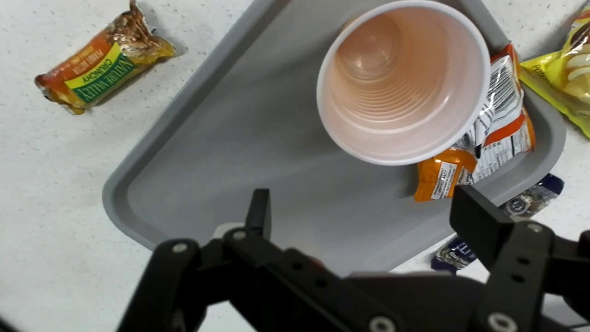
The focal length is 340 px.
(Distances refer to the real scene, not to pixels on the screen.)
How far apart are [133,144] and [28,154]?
12.1 cm

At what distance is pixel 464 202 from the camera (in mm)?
147

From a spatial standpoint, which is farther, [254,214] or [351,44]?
[351,44]

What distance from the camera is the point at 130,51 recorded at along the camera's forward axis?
27.5cm

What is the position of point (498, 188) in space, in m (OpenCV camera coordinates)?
(0.202, 0.027, 0.339)

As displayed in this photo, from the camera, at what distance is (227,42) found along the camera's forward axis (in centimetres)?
28.4

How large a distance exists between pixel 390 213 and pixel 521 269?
0.30 metres

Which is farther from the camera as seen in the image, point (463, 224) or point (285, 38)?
point (285, 38)

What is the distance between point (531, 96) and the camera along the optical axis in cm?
28.8

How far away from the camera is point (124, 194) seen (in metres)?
0.38

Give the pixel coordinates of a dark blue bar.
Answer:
(461, 251)

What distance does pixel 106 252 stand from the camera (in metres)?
0.43

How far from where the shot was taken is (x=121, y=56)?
276mm

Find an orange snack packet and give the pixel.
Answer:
(445, 177)

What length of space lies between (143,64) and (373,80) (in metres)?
0.20

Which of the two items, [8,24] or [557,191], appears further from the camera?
[557,191]

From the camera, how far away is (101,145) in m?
0.35

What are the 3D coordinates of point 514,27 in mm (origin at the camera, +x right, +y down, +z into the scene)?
(178, -111, 277)

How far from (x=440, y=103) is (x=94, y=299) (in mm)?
522
